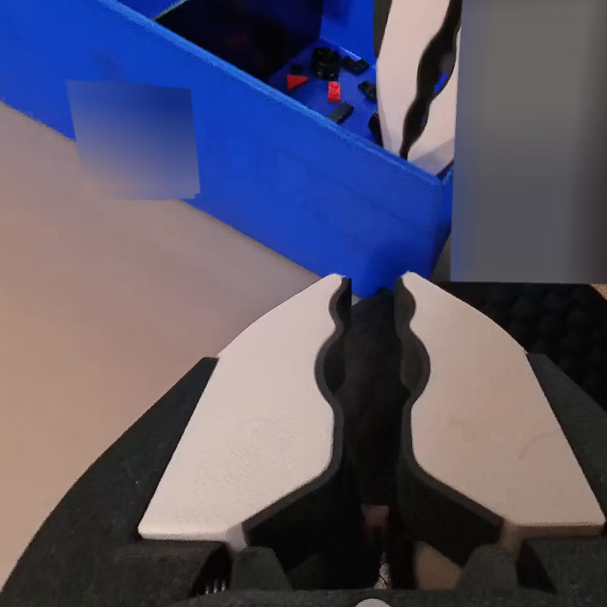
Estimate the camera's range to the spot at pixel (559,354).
21.8 cm.
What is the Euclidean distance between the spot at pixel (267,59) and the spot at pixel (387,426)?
23.6 cm.
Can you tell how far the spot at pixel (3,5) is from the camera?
19.5 cm.
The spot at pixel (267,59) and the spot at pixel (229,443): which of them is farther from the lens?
The spot at pixel (267,59).
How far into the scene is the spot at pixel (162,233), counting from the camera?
24.4 cm.
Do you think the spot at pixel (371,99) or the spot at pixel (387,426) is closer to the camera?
The spot at pixel (387,426).
